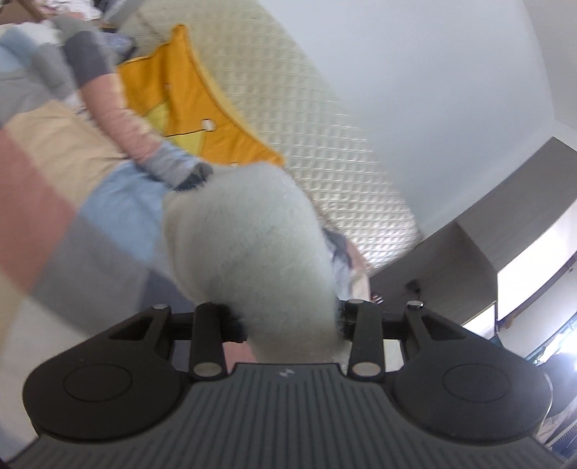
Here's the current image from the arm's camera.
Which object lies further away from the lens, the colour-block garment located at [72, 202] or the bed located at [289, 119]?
the bed
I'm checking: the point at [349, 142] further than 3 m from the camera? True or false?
false
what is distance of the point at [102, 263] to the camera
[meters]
0.377 m
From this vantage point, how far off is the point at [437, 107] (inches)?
44.3 in
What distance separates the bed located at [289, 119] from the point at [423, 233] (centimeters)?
108.1 cm
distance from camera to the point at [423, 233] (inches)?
60.0 in
